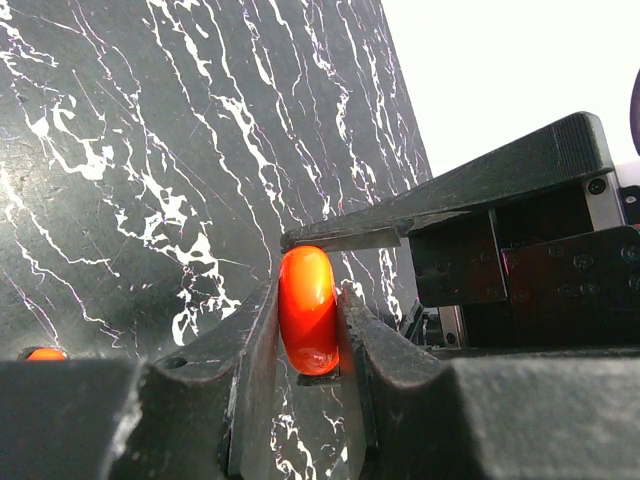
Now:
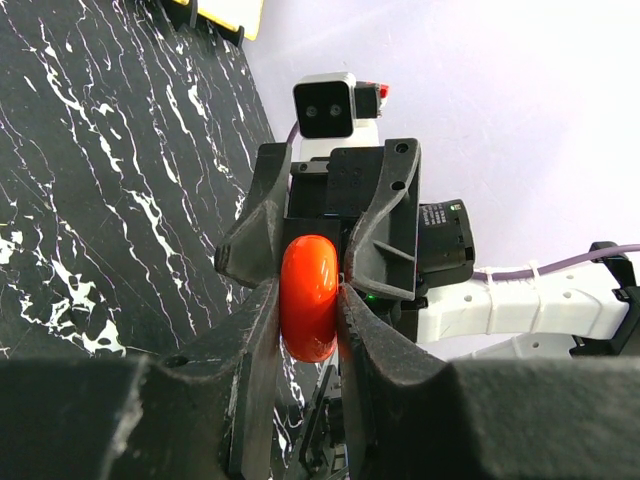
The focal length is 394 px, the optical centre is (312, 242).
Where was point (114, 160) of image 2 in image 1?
[201, 63]
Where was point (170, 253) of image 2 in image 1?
[263, 163]
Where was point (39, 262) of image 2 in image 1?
[131, 177]
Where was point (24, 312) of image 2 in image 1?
[120, 226]
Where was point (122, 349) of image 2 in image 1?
[214, 261]
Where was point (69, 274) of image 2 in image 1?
[160, 188]
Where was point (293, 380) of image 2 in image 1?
[391, 294]
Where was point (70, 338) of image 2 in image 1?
[164, 251]
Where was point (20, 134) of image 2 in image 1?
[102, 40]
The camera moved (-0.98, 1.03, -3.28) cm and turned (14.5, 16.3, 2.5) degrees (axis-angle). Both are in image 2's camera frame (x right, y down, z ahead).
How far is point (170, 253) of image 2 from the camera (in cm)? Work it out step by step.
Match in image 1: (263, 163)
Lens distortion: small
Corrected for the turn = (263, 163) rotated by (-14.5, -16.3, -2.5) degrees = (142, 267)
Parallax in x = 142 − 170 = -28 px
Pixels from centre = 142 − 312 = -170 px
Depth = (focal length × move right − pixels from centre × move ahead) / parallax = (394 × (-0.98) − (-170) × (-3.28)) / (-28) = (-386.12 − 557.6) / (-28) = -943.72 / (-28) = 33.7 cm
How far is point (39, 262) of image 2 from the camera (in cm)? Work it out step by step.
Match in image 1: (131, 177)
Lens distortion: small
Corrected for the turn = (131, 177) rotated by (-14.5, -16.3, -2.5) degrees = (-29, 287)
Parallax in x = -29 − 39 = -68 px
Pixels from centre = -29 − 312 = -341 px
Depth = (focal length × move right − pixels from centre × move ahead) / parallax = (394 × (-0.98) − (-341) × (-3.28)) / (-68) = (-386.12 − 1118.48) / (-68) = -1504.6 / (-68) = 22.1 cm
